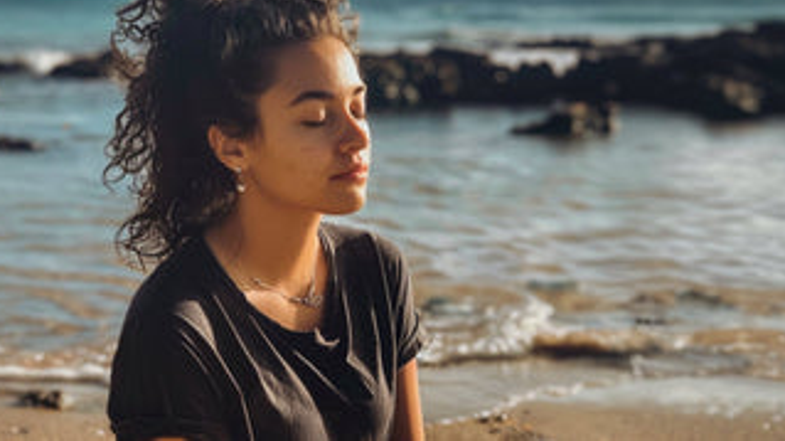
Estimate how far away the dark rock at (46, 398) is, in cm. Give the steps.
Endpoints: (16, 401), (69, 401)
Real size ~ 22.5 cm
Size in pixels = 69 - 16 = 53 px
Focal length ~ 1070 px
Depth = focal length * real size / size in pixels = 1070 * 22.5 / 53 = 454.2 cm
